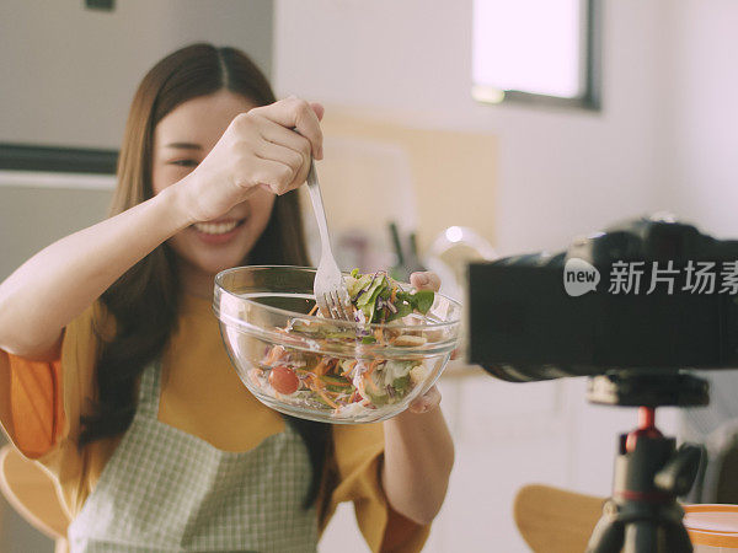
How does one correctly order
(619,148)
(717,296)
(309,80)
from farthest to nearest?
(619,148)
(309,80)
(717,296)

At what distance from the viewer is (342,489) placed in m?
1.12

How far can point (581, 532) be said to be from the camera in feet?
3.57

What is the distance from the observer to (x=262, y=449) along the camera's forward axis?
111 cm

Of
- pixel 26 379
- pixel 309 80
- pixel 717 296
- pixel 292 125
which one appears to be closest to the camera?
pixel 717 296

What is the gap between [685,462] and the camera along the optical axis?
1.68ft

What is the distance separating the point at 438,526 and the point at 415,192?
105 centimetres

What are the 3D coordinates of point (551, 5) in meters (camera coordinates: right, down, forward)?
(0.67, -1.00, 3.31)

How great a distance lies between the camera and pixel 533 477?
2478 millimetres

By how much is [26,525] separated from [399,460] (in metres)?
0.97

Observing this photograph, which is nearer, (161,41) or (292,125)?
(292,125)

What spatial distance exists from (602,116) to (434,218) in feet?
2.96

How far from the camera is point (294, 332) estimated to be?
0.64 m

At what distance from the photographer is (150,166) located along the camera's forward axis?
1.09 meters

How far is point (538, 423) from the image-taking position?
2.48m

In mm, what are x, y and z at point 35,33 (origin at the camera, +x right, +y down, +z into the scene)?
(-615, -447, 1634)

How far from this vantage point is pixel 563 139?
320cm

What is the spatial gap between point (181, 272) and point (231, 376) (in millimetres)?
157

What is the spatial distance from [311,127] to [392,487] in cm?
50

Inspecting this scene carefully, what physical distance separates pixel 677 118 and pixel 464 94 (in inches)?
53.1

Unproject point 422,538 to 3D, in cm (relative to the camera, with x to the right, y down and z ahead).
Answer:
(7, 32, 110)

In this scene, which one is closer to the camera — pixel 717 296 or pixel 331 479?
pixel 717 296

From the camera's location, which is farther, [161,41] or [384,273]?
[161,41]
